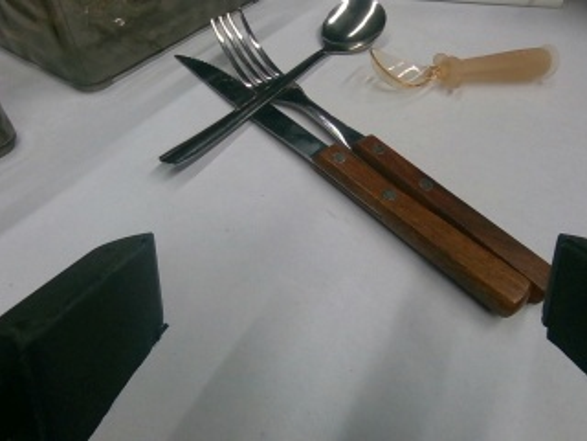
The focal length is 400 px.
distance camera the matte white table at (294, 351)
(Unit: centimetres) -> About 12.8 cm.
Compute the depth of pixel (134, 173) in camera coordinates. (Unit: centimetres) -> That's 16.8 cm.
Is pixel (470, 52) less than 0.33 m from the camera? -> yes
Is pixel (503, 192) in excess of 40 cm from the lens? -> no
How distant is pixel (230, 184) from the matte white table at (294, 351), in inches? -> About 3.0 in apart.
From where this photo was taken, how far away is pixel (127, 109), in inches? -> I'd say 7.6 in.
